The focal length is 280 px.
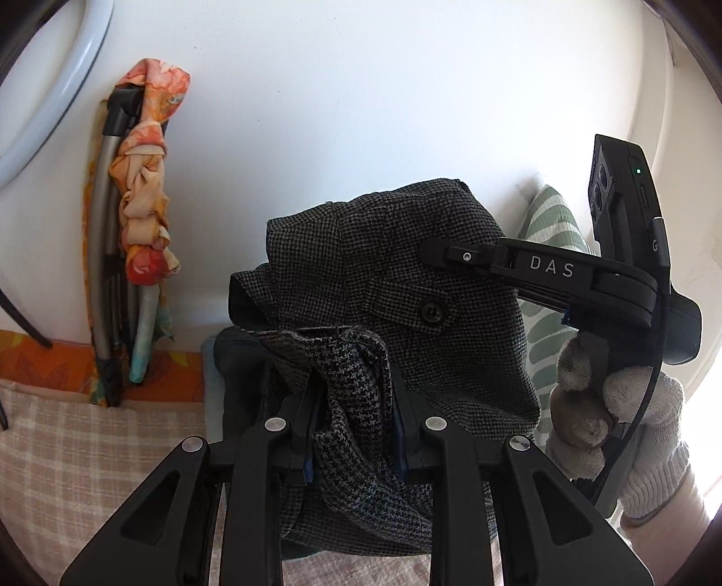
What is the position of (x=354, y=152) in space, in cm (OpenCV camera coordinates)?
(-0.2, -15.5, 26.4)

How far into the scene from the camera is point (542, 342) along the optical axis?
15.57 inches

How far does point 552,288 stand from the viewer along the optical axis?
9.5 centimetres

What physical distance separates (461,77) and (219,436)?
0.49 m

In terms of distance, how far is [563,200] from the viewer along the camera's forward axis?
0.38 meters

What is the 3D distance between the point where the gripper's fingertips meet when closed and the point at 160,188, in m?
0.18

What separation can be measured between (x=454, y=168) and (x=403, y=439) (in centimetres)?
35.2

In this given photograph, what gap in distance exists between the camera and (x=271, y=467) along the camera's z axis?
2.44 inches

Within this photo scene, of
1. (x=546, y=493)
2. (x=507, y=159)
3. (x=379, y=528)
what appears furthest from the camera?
(x=507, y=159)

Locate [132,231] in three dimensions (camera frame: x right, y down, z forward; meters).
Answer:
(-0.165, -0.051, 0.151)

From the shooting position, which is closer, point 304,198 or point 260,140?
point 260,140

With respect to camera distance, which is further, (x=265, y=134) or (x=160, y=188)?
(x=265, y=134)

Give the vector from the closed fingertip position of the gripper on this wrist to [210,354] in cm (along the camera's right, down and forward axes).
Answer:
(-17.9, 3.3, 17.2)

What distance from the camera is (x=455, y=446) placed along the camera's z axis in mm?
65

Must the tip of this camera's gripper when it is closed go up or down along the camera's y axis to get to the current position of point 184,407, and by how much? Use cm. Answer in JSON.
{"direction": "down", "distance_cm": 8.8}

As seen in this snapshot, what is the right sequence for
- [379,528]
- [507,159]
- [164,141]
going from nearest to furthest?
[379,528]
[164,141]
[507,159]

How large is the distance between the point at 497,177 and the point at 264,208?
1.142ft

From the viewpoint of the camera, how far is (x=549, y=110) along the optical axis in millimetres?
320

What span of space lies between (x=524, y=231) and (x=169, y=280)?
1.839ft

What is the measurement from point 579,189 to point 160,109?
819 millimetres

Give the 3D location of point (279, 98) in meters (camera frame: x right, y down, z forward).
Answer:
(-0.070, -0.184, 0.198)

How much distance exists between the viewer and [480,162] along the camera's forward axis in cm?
33.7

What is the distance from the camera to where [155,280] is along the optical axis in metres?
0.18

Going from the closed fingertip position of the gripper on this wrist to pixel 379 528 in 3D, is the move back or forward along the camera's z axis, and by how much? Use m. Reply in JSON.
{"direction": "back", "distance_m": 0.048}

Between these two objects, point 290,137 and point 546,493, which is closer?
point 546,493

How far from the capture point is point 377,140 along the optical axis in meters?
0.27

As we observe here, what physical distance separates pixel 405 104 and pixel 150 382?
1.424 feet
